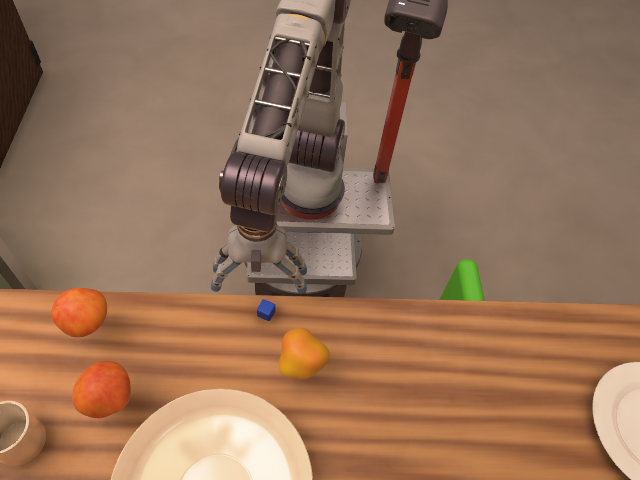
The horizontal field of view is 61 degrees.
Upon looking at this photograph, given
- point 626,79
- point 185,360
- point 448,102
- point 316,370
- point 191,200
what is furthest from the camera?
point 626,79

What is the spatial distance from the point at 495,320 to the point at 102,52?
2.777 m

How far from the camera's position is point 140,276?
7.342 feet

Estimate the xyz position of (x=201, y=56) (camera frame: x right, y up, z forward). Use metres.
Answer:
(-0.676, 1.047, 3.084)

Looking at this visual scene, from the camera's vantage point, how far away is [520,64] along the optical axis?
127.61 inches

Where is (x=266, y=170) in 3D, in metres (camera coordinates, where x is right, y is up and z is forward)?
(-0.070, 0.091, 0.711)

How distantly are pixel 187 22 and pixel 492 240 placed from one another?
2.207 m

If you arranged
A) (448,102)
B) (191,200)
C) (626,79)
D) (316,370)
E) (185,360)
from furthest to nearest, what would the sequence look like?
1. (626,79)
2. (448,102)
3. (191,200)
4. (185,360)
5. (316,370)

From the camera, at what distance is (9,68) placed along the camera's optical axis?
2.570 metres

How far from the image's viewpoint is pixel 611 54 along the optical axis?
3.362 m

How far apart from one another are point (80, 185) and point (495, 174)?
6.544 feet

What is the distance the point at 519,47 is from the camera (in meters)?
3.340

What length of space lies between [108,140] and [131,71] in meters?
0.532

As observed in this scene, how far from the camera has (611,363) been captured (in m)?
1.090

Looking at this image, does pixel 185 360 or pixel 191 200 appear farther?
pixel 191 200

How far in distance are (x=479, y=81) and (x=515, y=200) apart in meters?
0.884

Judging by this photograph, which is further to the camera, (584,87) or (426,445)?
(584,87)

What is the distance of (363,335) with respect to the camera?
3.571ft

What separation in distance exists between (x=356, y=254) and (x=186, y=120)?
127.2cm

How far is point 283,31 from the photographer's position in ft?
2.540

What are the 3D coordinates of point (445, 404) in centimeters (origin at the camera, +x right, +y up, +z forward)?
(23.6, -31.0, 101.8)

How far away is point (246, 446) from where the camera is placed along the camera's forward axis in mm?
938

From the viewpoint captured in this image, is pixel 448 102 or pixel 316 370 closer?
pixel 316 370
